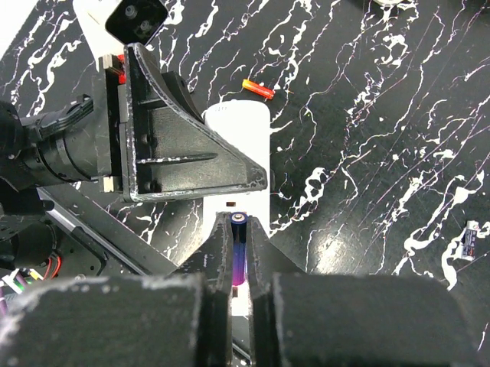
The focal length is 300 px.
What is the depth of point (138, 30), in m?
0.22
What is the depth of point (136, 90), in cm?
18.8
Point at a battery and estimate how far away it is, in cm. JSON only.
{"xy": [472, 225], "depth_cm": 31.7}
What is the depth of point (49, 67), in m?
0.47
